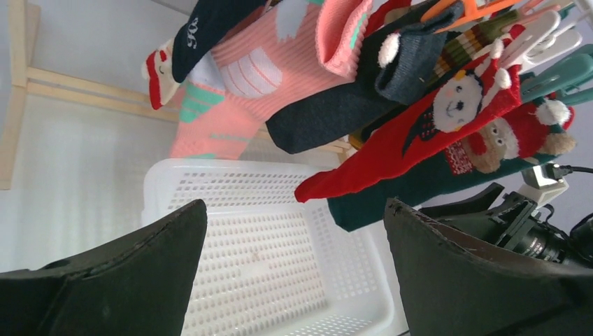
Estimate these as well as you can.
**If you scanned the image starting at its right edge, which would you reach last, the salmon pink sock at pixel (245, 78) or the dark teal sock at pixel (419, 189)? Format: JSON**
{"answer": "the salmon pink sock"}

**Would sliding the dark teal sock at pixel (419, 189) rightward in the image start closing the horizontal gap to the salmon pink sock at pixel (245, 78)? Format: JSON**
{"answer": "no"}

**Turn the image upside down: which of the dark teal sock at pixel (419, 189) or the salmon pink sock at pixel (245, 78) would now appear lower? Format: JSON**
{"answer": "the salmon pink sock"}

